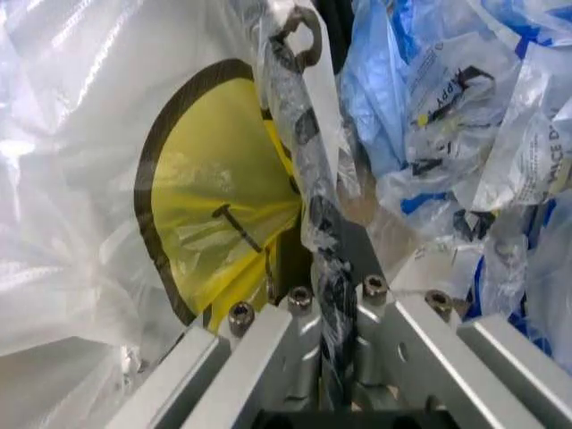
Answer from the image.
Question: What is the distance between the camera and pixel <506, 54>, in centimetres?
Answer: Approximately 47.2 centimetres.

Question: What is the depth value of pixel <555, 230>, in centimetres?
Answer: Approximately 43.0 centimetres.

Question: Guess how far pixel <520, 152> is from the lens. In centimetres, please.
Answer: Approximately 44.1 centimetres.

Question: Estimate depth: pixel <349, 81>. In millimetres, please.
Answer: Approximately 689 millimetres.

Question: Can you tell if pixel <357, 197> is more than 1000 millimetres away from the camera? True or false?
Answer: False.

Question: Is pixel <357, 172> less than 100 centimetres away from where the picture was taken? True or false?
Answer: True.

